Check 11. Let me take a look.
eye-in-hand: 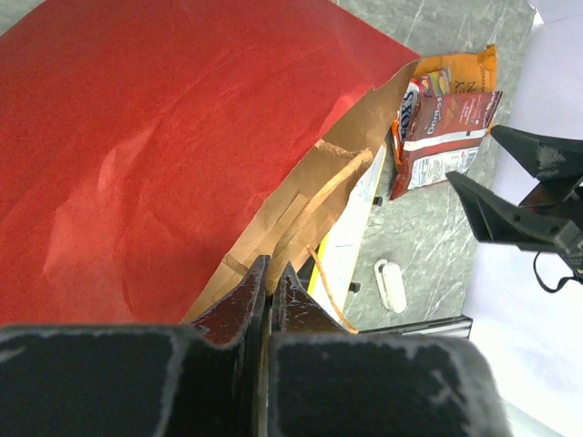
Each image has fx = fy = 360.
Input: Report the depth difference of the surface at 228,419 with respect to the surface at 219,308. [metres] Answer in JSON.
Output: {"estimate_m": -0.032}
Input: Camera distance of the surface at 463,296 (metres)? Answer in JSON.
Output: {"estimate_m": 0.844}
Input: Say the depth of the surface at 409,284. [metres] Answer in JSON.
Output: {"estimate_m": 0.712}
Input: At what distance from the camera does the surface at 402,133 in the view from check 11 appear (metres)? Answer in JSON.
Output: {"estimate_m": 0.559}
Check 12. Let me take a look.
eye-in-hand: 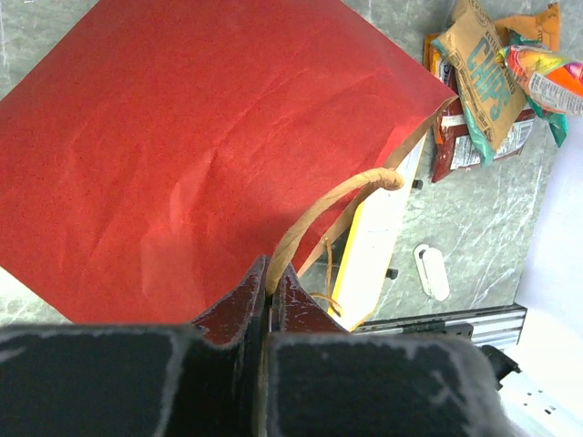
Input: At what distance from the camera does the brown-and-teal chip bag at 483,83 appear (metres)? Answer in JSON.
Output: {"estimate_m": 0.485}
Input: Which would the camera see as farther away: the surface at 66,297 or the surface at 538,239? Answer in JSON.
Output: {"estimate": "surface at 538,239"}
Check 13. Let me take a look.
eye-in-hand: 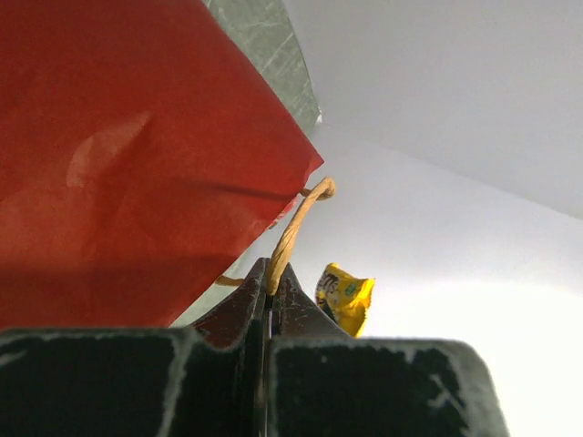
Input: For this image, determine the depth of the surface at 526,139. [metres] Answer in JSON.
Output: {"estimate_m": 0.674}
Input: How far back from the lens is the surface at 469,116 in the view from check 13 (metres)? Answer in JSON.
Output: {"estimate_m": 0.701}
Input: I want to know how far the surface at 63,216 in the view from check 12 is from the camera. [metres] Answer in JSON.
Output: {"estimate_m": 0.214}
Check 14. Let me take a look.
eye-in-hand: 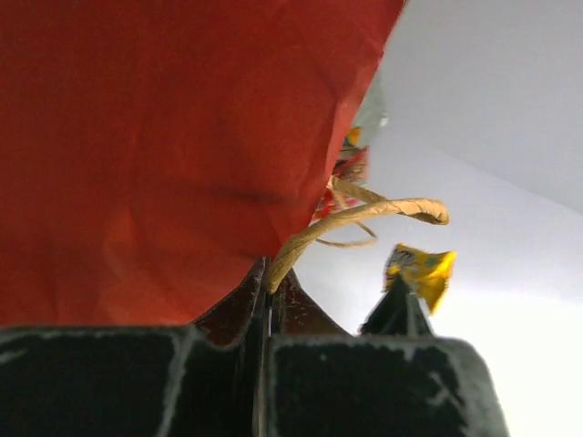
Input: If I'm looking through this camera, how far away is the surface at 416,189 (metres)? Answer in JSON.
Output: {"estimate_m": 0.999}
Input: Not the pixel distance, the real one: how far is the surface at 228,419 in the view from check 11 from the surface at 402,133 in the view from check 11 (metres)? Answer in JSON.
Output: {"estimate_m": 0.560}
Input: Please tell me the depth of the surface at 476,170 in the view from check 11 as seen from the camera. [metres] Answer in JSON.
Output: {"estimate_m": 0.763}
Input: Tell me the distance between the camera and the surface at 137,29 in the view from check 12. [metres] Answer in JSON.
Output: {"estimate_m": 0.233}
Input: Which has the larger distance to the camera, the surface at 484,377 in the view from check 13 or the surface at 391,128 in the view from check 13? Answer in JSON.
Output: {"estimate": "surface at 391,128 in the view from check 13"}
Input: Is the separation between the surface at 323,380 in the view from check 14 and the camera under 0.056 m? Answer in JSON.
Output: {"estimate": true}
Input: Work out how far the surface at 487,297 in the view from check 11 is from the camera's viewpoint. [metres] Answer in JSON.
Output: {"estimate_m": 0.861}
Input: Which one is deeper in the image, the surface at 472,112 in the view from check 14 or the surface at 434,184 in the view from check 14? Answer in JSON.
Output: {"estimate": "surface at 434,184 in the view from check 14"}
